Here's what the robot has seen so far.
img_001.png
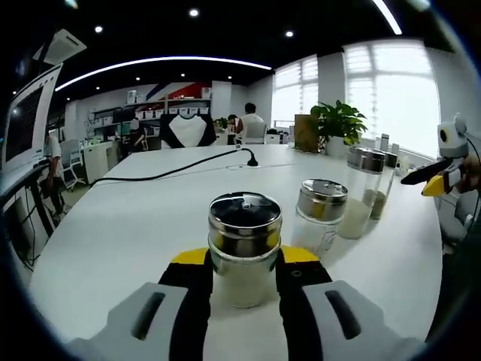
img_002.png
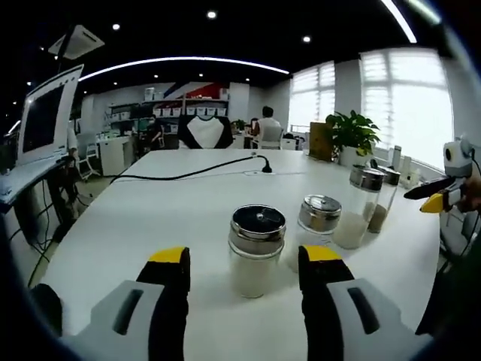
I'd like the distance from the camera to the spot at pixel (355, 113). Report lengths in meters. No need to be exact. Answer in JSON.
{"estimate_m": 0.8}
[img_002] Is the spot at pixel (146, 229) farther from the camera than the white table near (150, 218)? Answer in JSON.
{"estimate": false}
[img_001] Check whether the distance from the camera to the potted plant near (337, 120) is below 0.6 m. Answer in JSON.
{"estimate": false}
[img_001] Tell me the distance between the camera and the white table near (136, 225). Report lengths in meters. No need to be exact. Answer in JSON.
{"estimate_m": 0.2}
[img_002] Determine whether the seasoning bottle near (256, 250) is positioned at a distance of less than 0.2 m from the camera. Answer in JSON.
{"estimate": true}
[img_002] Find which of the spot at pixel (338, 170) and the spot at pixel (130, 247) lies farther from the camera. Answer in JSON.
{"estimate": "spot at pixel (338, 170)"}
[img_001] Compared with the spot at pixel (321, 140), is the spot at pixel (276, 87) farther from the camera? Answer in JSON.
{"estimate": true}
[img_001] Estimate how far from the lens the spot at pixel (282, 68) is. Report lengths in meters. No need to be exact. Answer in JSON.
{"estimate_m": 3.4}
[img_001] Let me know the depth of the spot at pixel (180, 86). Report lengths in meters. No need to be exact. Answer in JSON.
{"estimate_m": 4.2}
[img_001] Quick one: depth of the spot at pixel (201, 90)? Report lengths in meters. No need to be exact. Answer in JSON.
{"estimate_m": 4.4}
